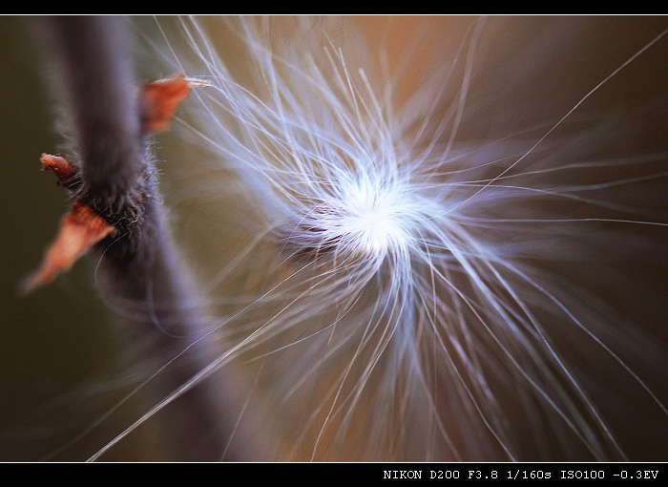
- How far away from the viewer does the branch at (132, 219) sit?
- approximately 3.5 centimetres
- In this picture, how far from the camera is the reddish brown leaf fragment at (70, 243)?
- approximately 3.2 centimetres
